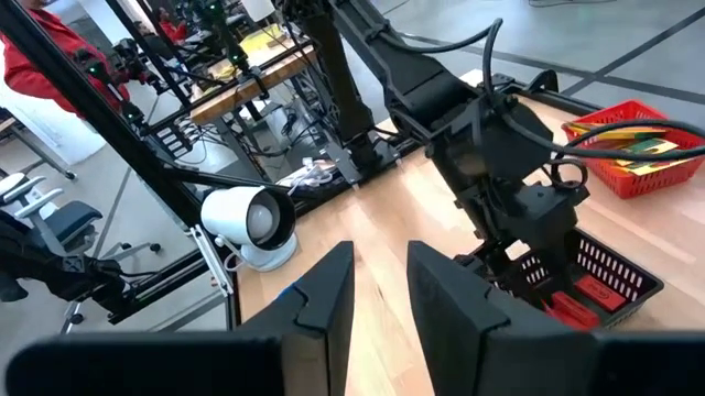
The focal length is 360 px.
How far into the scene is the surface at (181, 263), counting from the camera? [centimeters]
about 79 centimeters
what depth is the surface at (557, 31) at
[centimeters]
about 278 centimeters
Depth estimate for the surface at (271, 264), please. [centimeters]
about 68 centimeters
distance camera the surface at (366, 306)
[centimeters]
about 54 centimeters
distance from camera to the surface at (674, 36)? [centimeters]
about 213 centimeters
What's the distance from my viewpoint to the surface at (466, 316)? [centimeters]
about 7 centimeters
